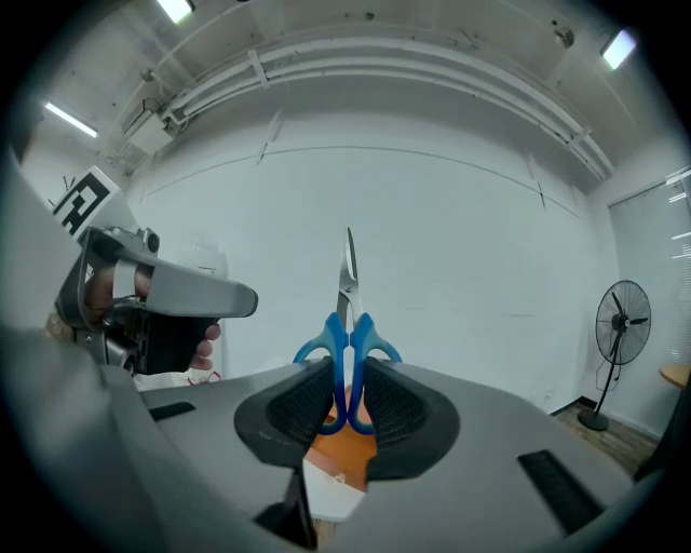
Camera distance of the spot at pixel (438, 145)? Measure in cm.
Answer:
about 94.6 centimetres
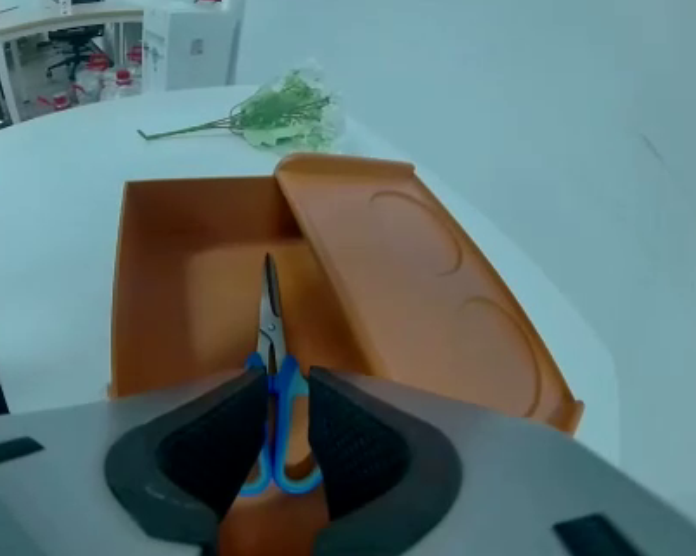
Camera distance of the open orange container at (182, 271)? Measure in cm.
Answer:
about 15.5 centimetres
